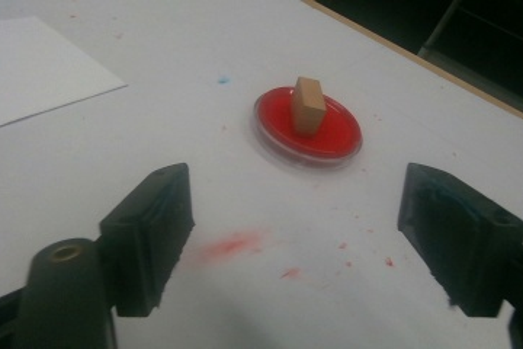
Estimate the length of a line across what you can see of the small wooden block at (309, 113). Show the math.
True size ≈ 3.9 cm
Edges: (309, 79), (309, 135)
Apparent size = 135 − 79 = 56 px
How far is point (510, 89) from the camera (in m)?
1.376
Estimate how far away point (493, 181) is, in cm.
26.2
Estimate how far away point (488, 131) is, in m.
0.324
